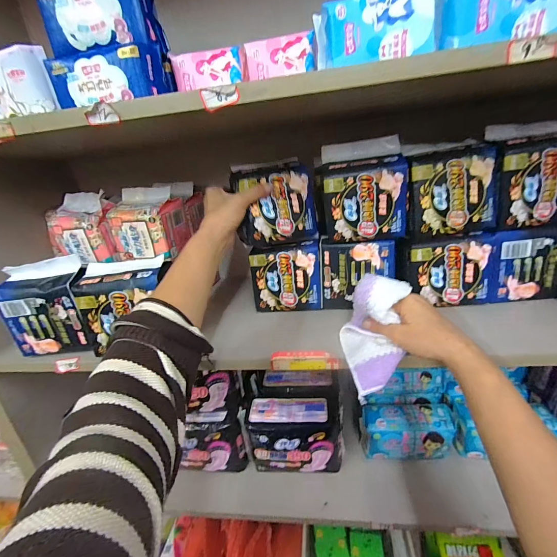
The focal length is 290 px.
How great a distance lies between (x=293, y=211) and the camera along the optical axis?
1.401 ft

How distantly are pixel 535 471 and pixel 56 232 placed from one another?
0.661 m

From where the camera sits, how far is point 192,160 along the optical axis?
65.0cm

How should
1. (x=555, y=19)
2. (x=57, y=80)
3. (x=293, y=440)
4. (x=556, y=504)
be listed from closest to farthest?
(x=556, y=504) < (x=555, y=19) < (x=57, y=80) < (x=293, y=440)

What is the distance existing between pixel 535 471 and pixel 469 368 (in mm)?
88

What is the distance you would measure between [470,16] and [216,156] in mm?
509

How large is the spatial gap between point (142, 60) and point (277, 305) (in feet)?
1.262

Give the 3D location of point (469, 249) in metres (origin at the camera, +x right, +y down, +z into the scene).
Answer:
(0.275, -0.043, 0.402)

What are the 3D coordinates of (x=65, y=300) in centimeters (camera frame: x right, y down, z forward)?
(-29.2, 2.8, 40.6)

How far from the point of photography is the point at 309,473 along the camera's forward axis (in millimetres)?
543

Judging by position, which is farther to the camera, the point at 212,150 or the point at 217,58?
the point at 212,150

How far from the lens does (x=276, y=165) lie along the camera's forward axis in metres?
0.420

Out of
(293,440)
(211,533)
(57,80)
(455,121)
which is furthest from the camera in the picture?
(211,533)

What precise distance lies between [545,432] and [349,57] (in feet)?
1.350

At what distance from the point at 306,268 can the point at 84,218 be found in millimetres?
363

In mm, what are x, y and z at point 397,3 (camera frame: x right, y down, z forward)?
(122, -283, 275)

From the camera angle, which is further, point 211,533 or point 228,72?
point 211,533

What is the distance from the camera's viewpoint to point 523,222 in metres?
0.386

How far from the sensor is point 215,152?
2.122 ft

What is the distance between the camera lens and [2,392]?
0.480 m

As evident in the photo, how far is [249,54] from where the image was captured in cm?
37.3

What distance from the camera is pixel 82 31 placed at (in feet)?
1.168

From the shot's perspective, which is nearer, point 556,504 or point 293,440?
point 556,504
